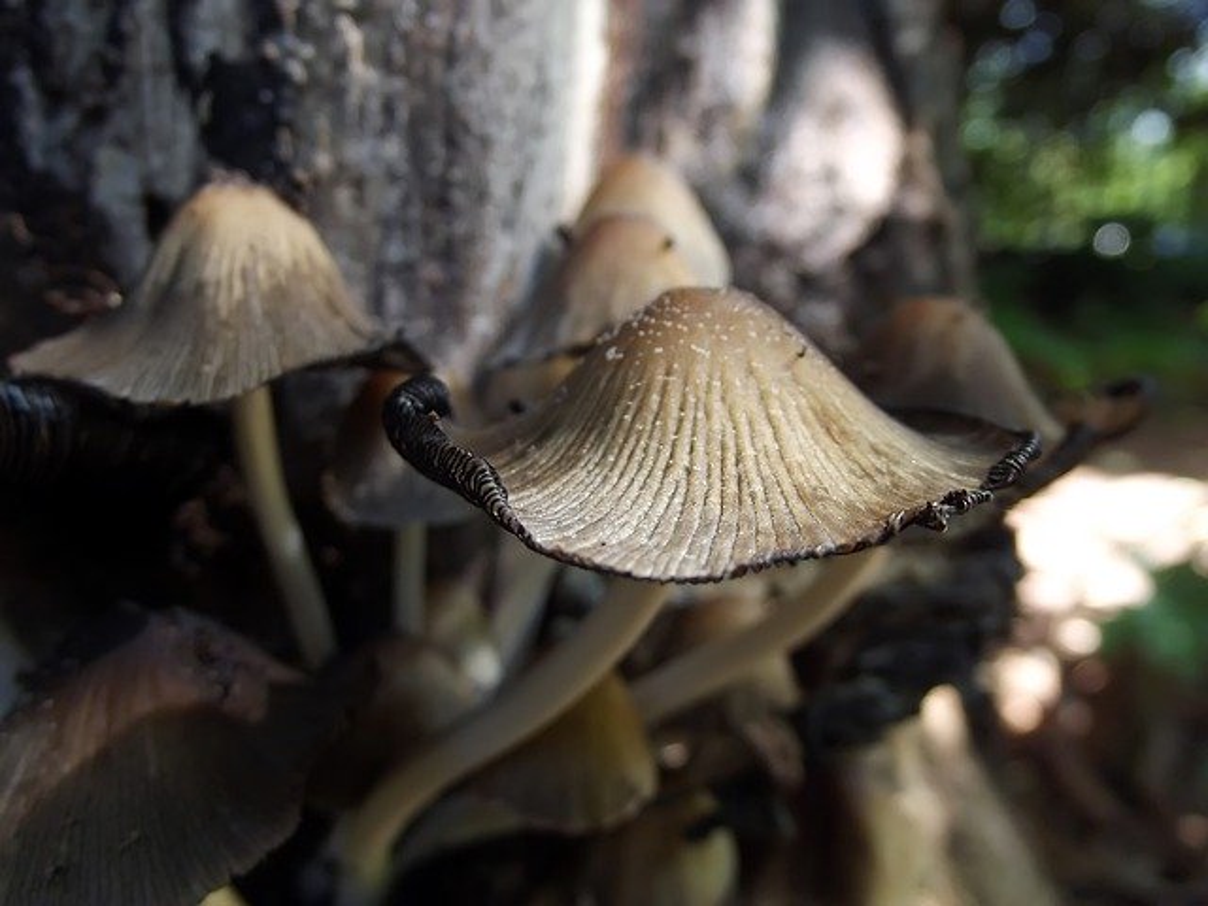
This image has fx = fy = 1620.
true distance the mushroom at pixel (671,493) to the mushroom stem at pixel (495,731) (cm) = 3.8
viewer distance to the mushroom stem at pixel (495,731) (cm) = 12.9
